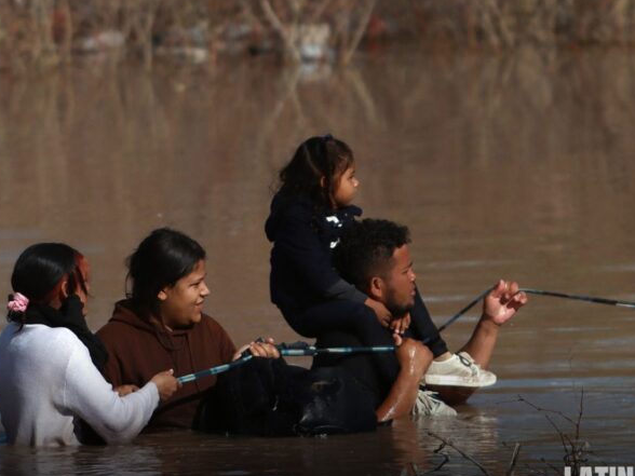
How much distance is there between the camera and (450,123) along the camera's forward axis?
39613mm

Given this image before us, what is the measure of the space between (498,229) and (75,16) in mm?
40016

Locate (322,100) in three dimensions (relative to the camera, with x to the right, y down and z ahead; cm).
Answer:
(5, -149, 4597)

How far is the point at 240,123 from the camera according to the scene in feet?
134

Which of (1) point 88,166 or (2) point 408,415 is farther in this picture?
(1) point 88,166

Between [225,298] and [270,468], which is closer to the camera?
[270,468]

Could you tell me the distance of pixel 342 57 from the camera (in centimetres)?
5998

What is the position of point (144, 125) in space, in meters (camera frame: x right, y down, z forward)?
(-1.67, -1.08, 40.70)

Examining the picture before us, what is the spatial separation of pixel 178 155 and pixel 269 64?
25.4 meters

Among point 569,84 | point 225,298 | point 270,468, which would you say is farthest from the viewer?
point 569,84

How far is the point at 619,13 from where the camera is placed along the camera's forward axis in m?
65.3

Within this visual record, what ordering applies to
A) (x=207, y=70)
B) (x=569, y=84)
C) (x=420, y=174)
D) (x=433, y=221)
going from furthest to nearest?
(x=207, y=70)
(x=569, y=84)
(x=420, y=174)
(x=433, y=221)

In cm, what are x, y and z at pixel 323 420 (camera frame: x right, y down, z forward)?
(2, 61, 1421)

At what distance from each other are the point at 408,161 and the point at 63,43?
31204mm

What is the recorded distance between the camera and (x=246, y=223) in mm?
25903

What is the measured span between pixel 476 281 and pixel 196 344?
6.48m

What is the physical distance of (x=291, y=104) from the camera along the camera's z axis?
149ft

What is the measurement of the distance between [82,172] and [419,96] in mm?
14626

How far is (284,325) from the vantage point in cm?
1875

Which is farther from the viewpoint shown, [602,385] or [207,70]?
[207,70]

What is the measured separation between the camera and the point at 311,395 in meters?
14.2

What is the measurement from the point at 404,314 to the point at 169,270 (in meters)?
1.36

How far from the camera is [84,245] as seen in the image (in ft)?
80.1
